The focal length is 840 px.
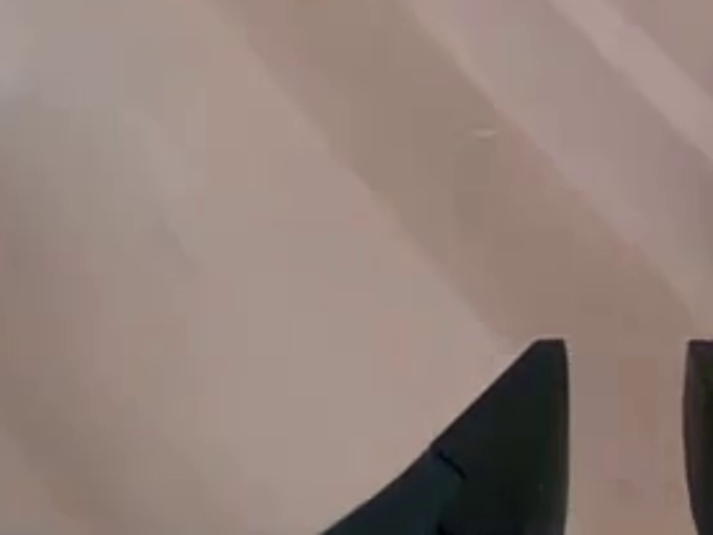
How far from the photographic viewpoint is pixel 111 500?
350 mm

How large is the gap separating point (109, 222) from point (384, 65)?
0.129 metres

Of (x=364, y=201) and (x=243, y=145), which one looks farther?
(x=243, y=145)

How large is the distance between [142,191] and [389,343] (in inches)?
4.49

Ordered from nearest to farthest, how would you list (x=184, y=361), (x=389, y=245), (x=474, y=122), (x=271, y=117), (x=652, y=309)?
(x=652, y=309) → (x=474, y=122) → (x=389, y=245) → (x=271, y=117) → (x=184, y=361)

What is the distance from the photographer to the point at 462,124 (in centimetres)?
25.6

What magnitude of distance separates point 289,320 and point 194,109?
83mm

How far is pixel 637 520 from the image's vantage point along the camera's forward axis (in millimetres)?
238

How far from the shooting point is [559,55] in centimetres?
23.7

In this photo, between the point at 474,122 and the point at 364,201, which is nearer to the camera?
the point at 474,122

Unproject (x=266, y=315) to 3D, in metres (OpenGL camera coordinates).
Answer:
(-0.029, -0.016, -0.303)

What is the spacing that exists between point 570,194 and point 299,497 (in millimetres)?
144

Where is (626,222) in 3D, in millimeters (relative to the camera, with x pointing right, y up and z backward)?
(78, 13, -231)

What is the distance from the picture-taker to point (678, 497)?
23.1cm

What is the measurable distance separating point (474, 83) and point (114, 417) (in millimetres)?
193

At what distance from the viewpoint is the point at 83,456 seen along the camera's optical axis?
356mm

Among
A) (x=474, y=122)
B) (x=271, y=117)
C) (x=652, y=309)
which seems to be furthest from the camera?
(x=271, y=117)

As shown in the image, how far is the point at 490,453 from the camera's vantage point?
7.1 cm

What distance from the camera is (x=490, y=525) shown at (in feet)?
0.197

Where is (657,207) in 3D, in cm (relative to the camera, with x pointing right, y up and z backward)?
(8.5, 1.7, -22.6)

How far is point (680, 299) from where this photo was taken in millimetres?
225

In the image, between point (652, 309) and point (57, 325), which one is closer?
point (652, 309)

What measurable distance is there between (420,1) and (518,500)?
22.2cm
